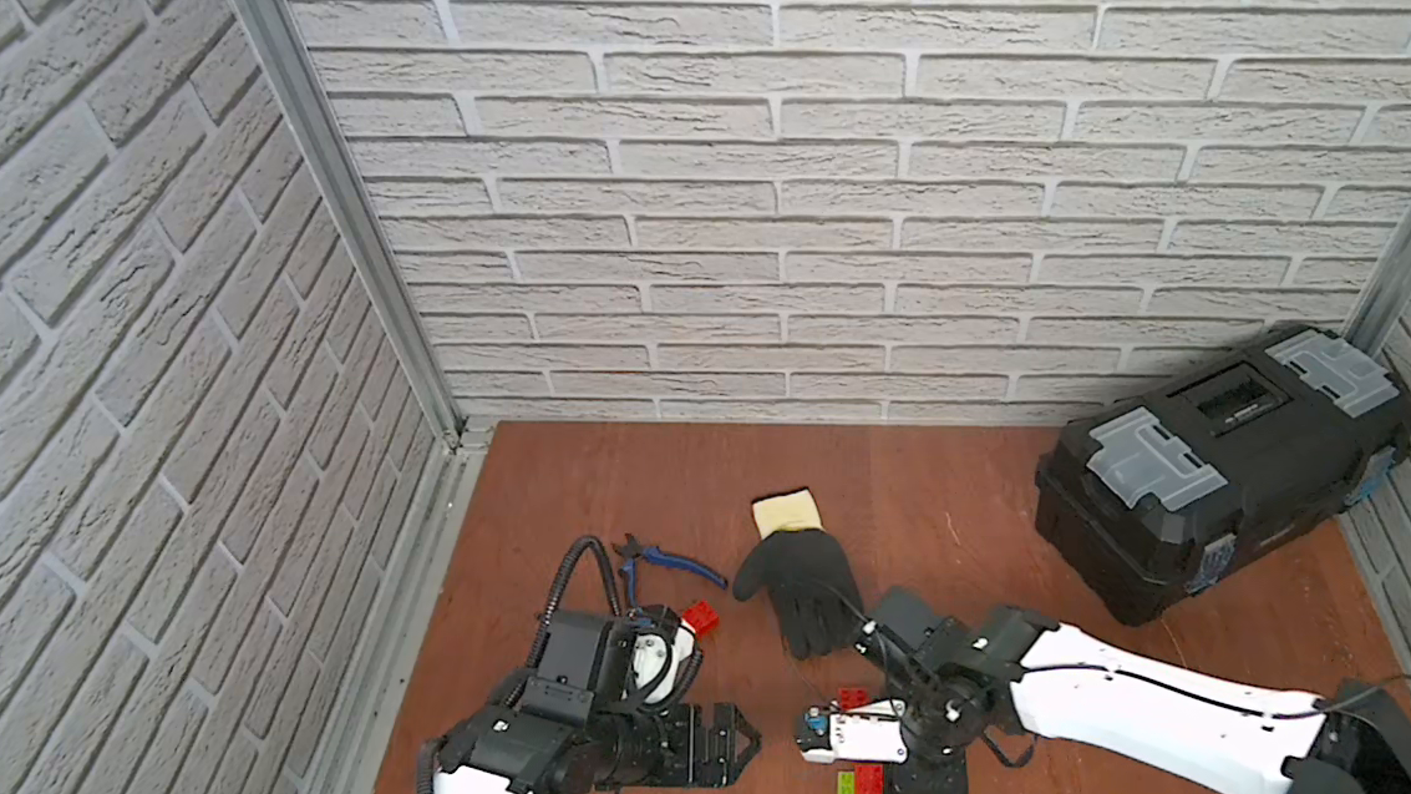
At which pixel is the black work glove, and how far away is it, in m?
(801, 569), 1.079 m
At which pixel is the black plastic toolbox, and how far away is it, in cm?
(1157, 494), 92.5 cm
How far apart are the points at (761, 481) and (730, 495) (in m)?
0.050
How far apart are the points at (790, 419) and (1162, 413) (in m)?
0.498
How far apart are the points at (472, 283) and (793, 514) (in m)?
0.483
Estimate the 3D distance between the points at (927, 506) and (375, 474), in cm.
67.5
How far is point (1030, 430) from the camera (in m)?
1.234
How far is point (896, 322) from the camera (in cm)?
114.6
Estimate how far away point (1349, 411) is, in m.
1.004
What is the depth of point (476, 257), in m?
1.071
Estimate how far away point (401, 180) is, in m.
0.995
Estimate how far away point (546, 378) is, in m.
1.216
